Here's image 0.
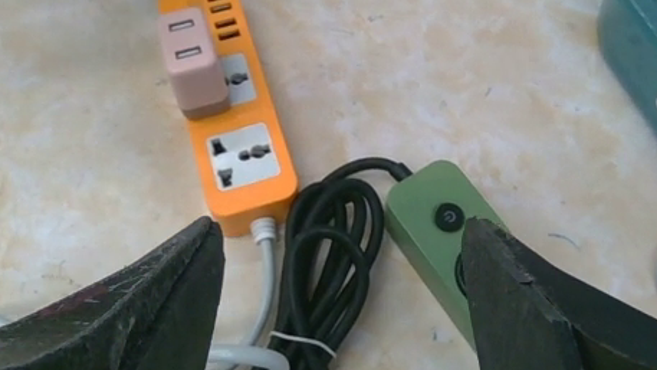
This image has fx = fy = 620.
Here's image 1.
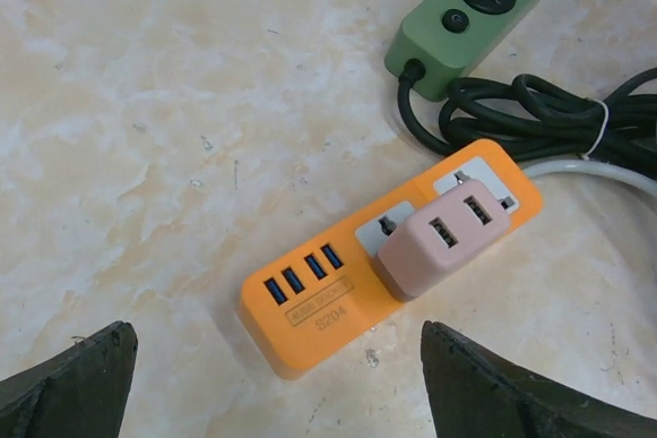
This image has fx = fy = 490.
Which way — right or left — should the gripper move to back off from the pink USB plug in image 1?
left
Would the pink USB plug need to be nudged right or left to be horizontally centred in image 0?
right
